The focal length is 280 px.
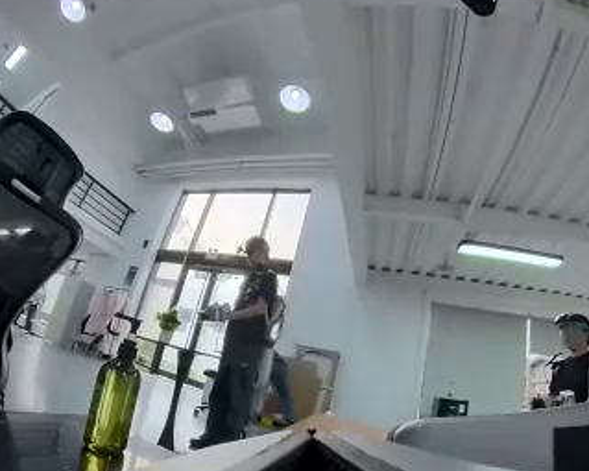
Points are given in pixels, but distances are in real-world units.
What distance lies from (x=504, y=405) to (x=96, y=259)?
910.9cm

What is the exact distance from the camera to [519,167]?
2.084m

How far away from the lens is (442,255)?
12.463 feet

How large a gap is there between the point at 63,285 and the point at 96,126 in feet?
11.931

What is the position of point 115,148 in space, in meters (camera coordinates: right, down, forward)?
(-3.957, -2.059, 5.760)

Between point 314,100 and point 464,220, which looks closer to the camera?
point 464,220

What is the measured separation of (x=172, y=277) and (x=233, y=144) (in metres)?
3.229

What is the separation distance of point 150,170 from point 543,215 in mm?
7593

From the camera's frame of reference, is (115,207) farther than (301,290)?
Yes

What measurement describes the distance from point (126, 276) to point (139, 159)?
9.255ft

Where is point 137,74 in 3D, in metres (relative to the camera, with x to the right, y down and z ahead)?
(-3.018, -3.224, 4.926)

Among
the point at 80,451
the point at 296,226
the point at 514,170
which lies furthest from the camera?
the point at 296,226

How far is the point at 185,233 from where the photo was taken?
21.043 ft

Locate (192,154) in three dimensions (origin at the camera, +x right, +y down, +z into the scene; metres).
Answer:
(-2.345, -1.934, 6.421)

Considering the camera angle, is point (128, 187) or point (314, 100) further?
point (128, 187)

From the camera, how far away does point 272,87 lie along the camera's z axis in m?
4.852

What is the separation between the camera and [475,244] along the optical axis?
2565 millimetres

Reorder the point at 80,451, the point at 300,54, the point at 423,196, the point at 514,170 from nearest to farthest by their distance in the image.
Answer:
the point at 80,451
the point at 514,170
the point at 423,196
the point at 300,54

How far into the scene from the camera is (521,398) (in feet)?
10.314

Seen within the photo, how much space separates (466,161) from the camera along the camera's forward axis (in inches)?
91.51

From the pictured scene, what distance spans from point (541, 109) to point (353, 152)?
1502 millimetres

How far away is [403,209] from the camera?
285.2 cm

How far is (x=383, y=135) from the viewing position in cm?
247.0
